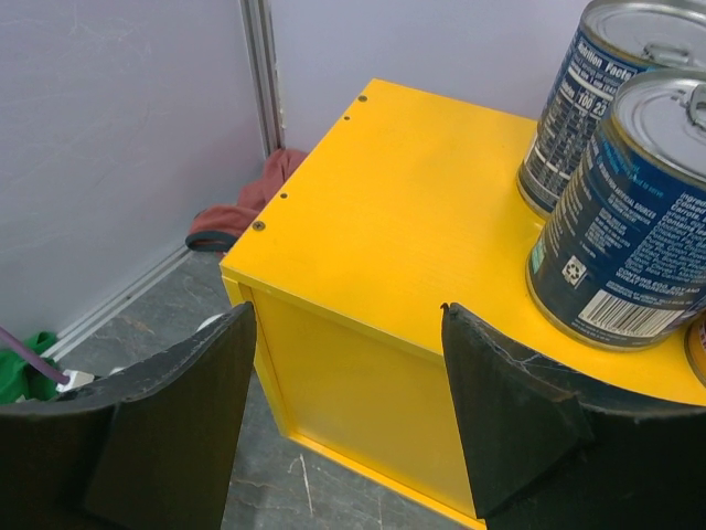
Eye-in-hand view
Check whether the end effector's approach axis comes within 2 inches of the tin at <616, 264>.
Nope.
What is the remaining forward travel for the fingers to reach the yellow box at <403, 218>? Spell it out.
Five inches.
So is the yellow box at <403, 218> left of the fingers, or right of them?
Right.
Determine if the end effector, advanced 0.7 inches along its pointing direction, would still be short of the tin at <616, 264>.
Yep.
